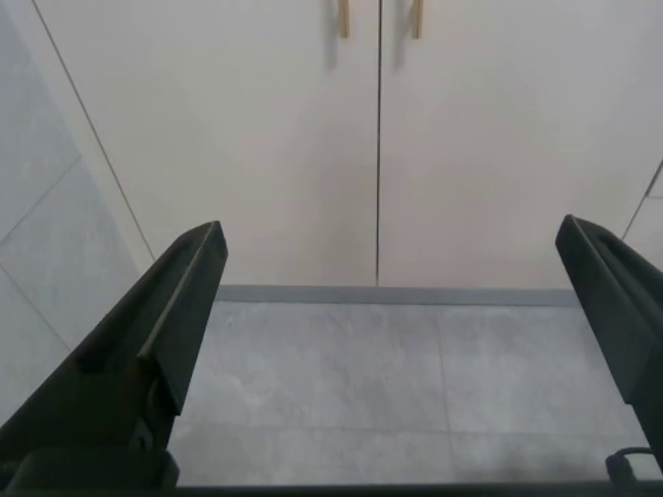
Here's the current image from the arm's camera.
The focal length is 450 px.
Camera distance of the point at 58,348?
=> 24.7 in.
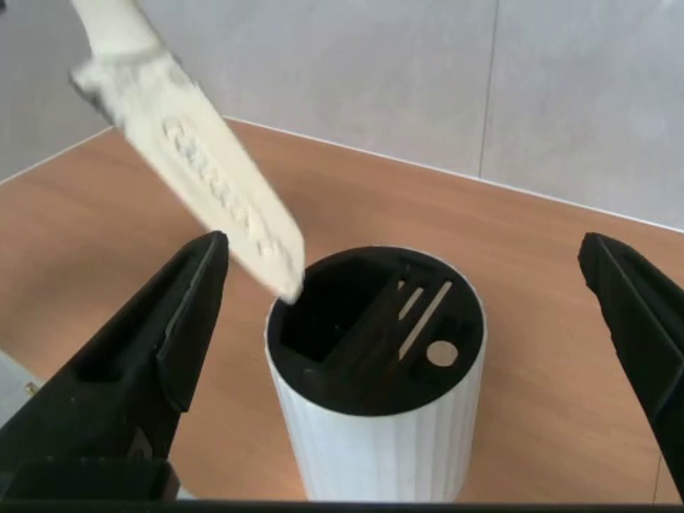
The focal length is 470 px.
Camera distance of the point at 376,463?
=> 11.4 in.
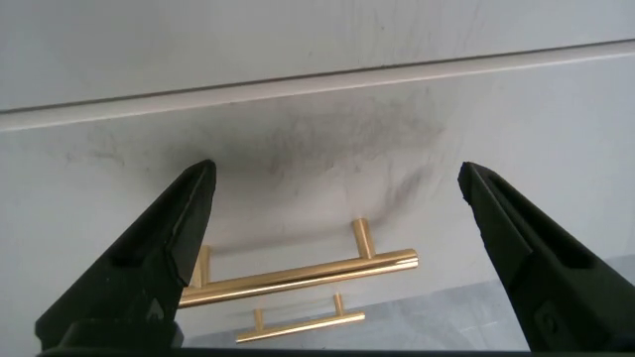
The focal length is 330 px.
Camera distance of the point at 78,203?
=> 5.5 in.
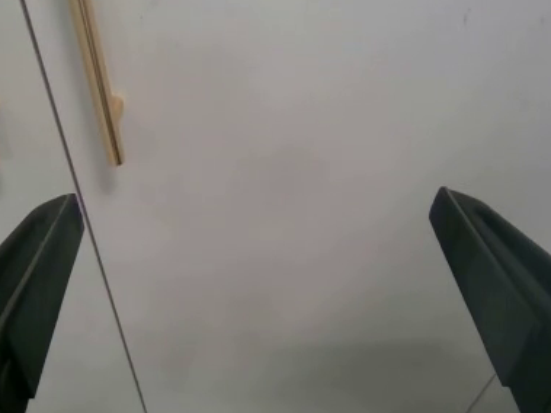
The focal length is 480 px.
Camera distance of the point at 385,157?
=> 12.0 in.
